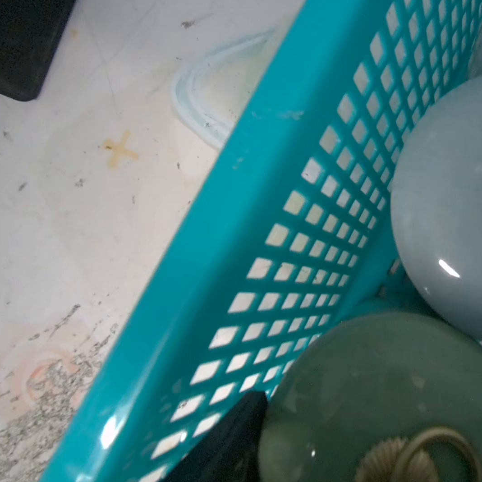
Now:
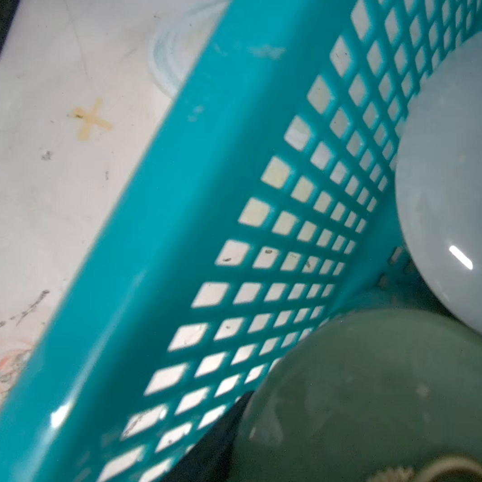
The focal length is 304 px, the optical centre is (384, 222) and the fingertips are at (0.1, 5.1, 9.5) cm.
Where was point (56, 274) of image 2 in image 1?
[87, 289]
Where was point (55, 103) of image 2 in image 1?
[87, 135]
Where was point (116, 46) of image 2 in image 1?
[142, 84]
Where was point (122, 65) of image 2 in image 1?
[148, 101]
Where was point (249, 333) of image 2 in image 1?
[268, 337]
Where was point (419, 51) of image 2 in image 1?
[410, 92]
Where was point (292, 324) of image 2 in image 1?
[304, 330]
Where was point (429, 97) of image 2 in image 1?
[419, 139]
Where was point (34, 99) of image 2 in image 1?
[68, 132]
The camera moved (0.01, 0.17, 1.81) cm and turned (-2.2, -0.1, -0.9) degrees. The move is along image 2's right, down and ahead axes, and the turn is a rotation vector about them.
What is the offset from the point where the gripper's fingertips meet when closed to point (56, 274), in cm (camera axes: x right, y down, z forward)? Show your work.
Same point in image 1: (87, 289)
Lens distortion: small
Corrected for the turn = (87, 289) rotated by (2.2, 0.1, 0.9) degrees = (89, 272)
Parallax in x = 89 − 56 = 33 px
Pixels from centre = 89 − 384 = -295 px
Depth = (focal length × move right − pixels from centre × move ahead) ÷ parallax = (304 × 0.01 − (-295) × 1.81) ÷ 33 = (3.04 − (-533.95)) ÷ 33 = 536.99 ÷ 33 = 16.3 cm
Right of the camera ≈ -17.7 cm
Down from the camera ≈ 2.6 cm
From the fingertips = (right, down, depth) − fingertips = (-17.7, 2.6, 16.3) − (0.1, 5.1, 9.5) = (-17.8, -2.5, 6.8) cm
Between the fingers? no
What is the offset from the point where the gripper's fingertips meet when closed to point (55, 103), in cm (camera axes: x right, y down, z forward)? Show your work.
Same point in image 1: (87, 135)
Lens distortion: small
Corrected for the turn = (87, 135) rotated by (2.2, 0.1, 0.9) degrees = (86, 118)
Parallax in x = 86 − 55 = 31 px
Pixels from centre = 86 − 384 = -298 px
Depth = (focal length × move right − pixels from centre × move ahead) ÷ parallax = (304 × 0.01 − (-298) × 1.81) ÷ 31 = (3.04 − (-539.38)) ÷ 31 = 542.42 ÷ 31 = 17.5 cm
Right of the camera ≈ -19.0 cm
Down from the camera ≈ -6.5 cm
From the fingertips = (right, down, depth) − fingertips = (-19.0, -6.5, 17.5) − (0.1, 5.1, 9.5) = (-19.1, -11.6, 8.0) cm
Between the fingers? no
